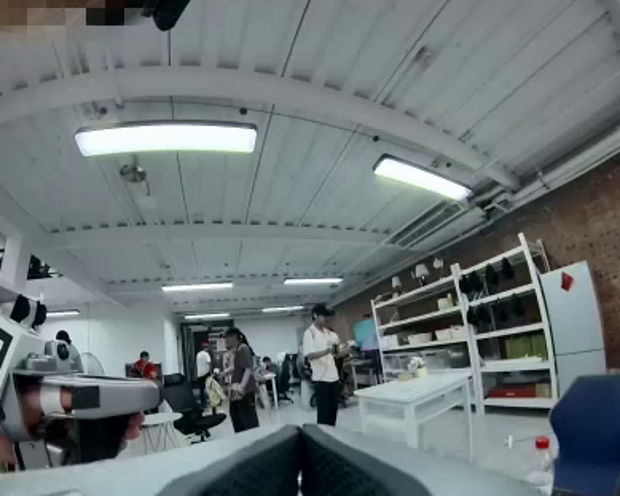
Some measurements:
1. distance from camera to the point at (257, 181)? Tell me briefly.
It's roughly 2.47 meters from the lens.
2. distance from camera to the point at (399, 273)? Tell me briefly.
It's roughly 4.79 meters from the lens.
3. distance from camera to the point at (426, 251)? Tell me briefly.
It's roughly 4.08 meters from the lens.
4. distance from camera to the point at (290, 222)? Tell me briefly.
It's roughly 3.32 meters from the lens.
